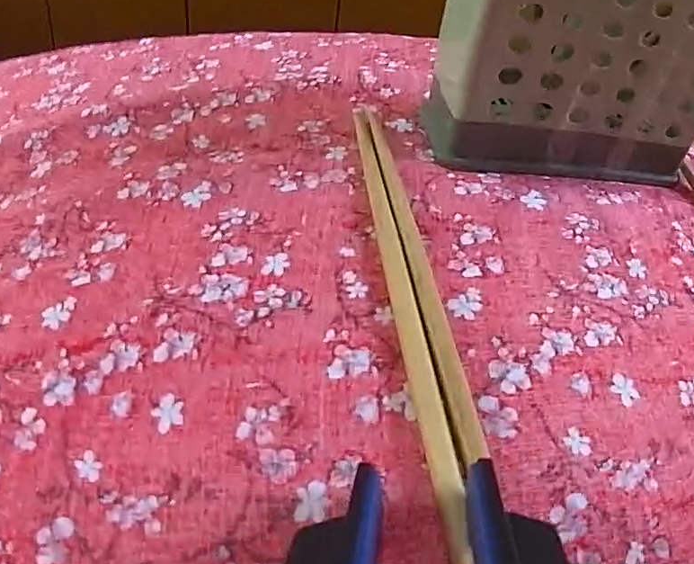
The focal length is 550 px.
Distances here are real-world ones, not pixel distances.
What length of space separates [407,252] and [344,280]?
22mm

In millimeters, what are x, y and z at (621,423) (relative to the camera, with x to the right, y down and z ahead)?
(77, 39, 138)

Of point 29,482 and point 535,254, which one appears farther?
point 535,254

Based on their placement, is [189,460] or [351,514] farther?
[189,460]

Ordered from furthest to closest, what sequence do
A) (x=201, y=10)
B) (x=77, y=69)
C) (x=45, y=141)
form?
1. (x=201, y=10)
2. (x=77, y=69)
3. (x=45, y=141)

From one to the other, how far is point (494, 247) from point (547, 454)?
79 mm

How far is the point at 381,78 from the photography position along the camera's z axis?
0.27 meters

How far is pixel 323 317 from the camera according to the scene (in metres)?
0.16

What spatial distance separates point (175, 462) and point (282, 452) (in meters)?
0.03

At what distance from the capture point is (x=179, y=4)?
1.19 metres

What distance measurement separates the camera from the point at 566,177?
22.8cm

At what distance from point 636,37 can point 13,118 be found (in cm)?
28.9

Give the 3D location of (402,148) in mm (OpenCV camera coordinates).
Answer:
(22, -57, 230)

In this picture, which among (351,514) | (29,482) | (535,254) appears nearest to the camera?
(351,514)

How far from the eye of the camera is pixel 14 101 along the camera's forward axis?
256mm

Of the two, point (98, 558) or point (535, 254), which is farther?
point (535, 254)

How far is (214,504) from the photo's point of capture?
0.12 meters

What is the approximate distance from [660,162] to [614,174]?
0.03 meters

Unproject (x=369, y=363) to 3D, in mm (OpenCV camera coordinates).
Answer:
(6, 22, 150)

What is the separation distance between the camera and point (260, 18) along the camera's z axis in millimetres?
1243

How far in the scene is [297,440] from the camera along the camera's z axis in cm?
13.3

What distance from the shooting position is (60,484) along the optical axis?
0.391ft

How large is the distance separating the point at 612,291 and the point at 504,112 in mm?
83
